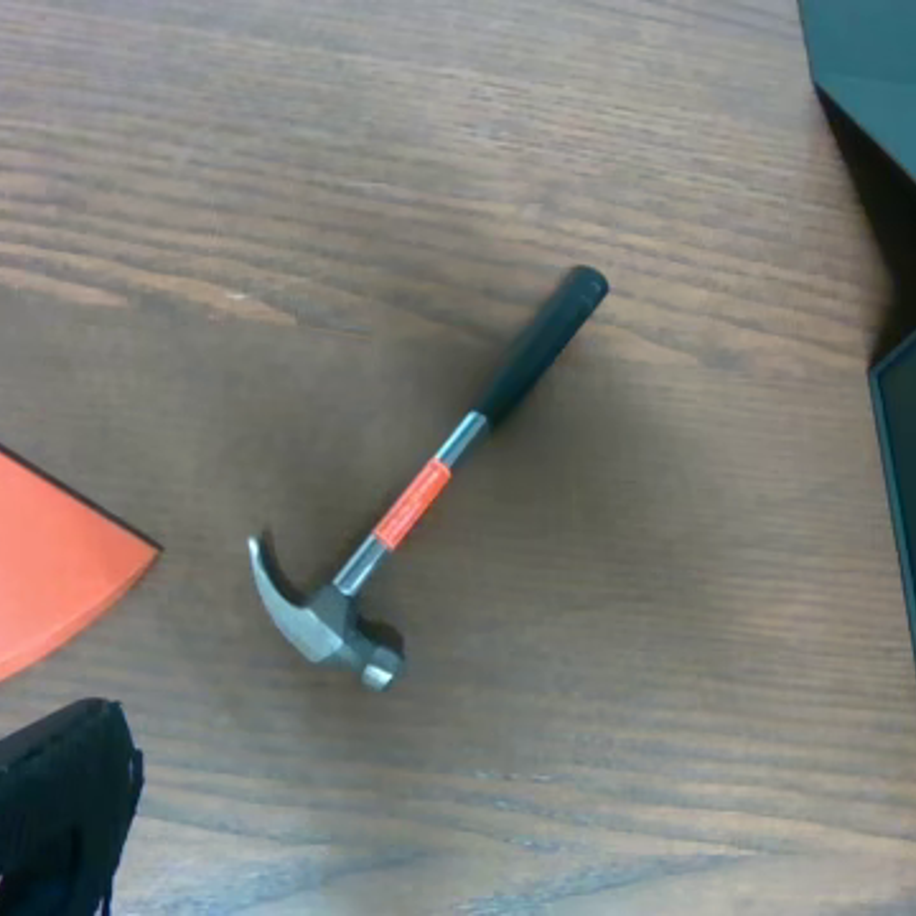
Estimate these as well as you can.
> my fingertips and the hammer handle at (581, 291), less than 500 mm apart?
yes
